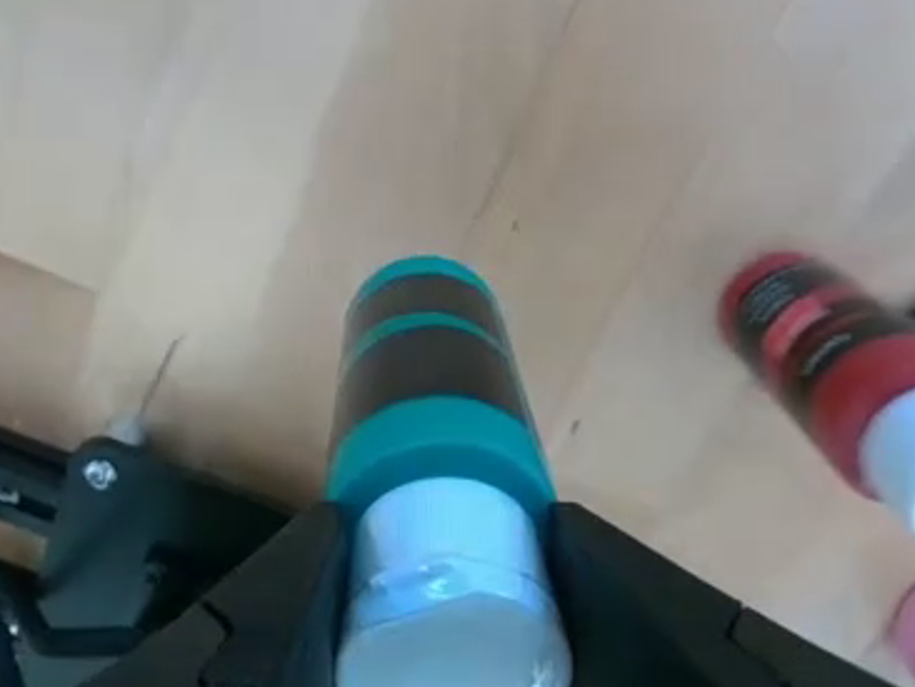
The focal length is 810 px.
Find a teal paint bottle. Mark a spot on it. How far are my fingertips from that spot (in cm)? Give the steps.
Where the fingertips would meet: at (440, 539), depth: about 11.0 cm
Teal paint bottle: at (421, 403), depth: about 11.3 cm
Ahead = object depth - fingertip depth = 11.3 - 11.0 = 0.3 cm
Right of the fingertips: about -0.2 cm
Down from the fingertips: about -1.8 cm
Straight-line distance = sqrt(ahead^2 + right^2 + down^2) = sqrt(0.3^2 + (-0.2)^2 + (-1.8)^2) = 1.8 cm
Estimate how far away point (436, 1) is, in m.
0.201
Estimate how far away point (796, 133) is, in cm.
20.8
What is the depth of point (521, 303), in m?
0.234
